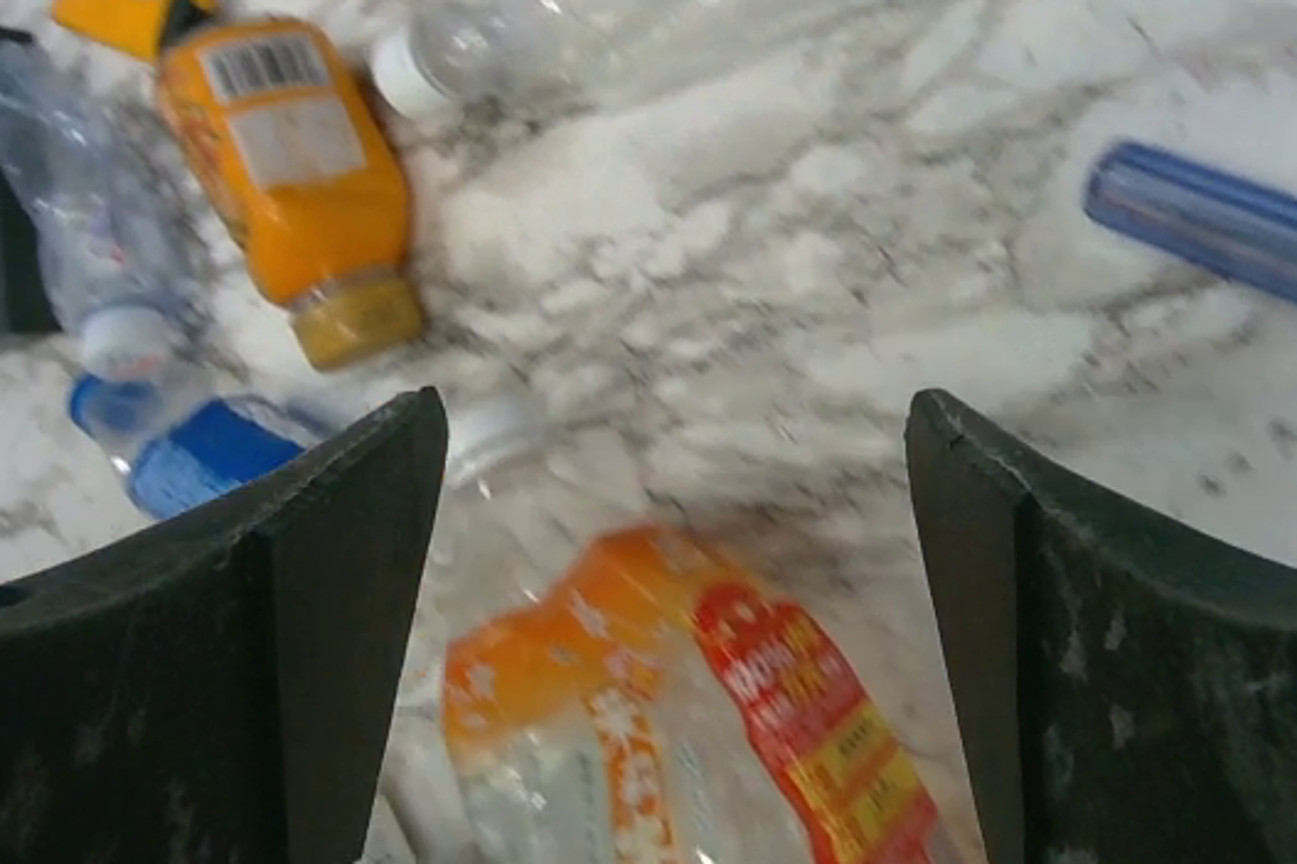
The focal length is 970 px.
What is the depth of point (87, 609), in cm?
7.2
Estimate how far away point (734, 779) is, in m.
0.221
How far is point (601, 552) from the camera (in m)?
0.236
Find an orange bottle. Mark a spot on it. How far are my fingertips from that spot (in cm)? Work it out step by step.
Where the fingertips would meet: at (670, 417), depth ≈ 14.9 cm
Orange bottle: at (294, 161), depth ≈ 31.0 cm
Forward = object depth - fingertip depth = 31.0 - 14.9 = 16.1 cm
Right of the fingertips ≈ -12.8 cm
Down from the fingertips ≈ -6.1 cm
Distance = √(forward² + right² + down²) = √(16.1² + (-12.8)² + (-6.1)²) = 21.5 cm
